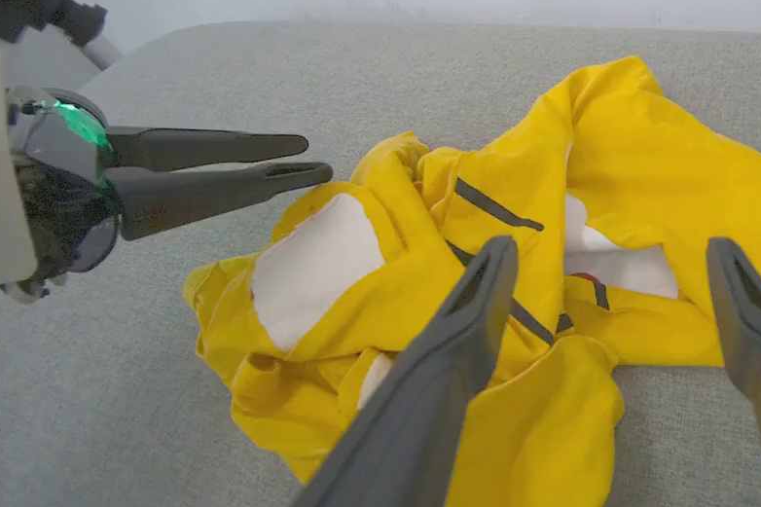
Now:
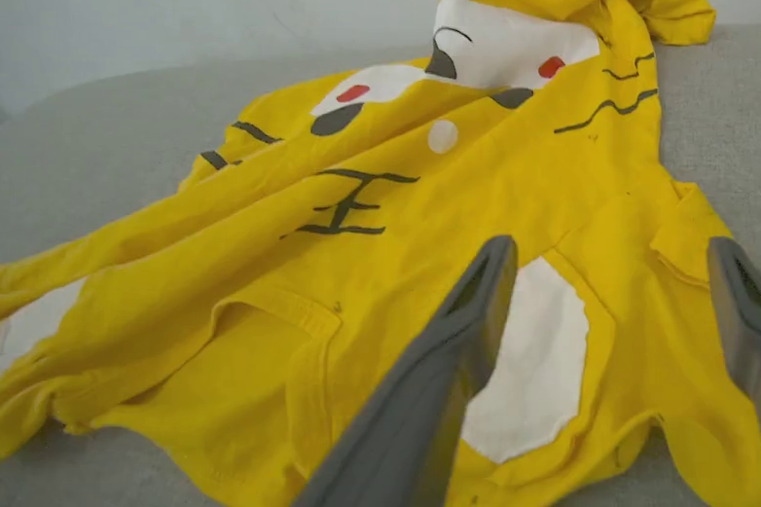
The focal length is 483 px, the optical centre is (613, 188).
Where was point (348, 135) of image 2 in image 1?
moved
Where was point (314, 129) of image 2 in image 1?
moved
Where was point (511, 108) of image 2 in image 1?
moved
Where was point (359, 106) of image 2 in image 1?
moved
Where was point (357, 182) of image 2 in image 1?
moved
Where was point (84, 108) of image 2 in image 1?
[204, 51]
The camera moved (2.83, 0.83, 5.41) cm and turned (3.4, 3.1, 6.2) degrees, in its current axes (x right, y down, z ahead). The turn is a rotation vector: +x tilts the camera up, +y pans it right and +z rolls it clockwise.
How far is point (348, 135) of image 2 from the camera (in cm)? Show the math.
Same point in image 1: it moved, so can't triangulate
Depth ≈ 26.2 cm
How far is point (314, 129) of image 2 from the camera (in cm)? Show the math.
Same point in image 1: it moved, so can't triangulate
Depth ≈ 27.3 cm
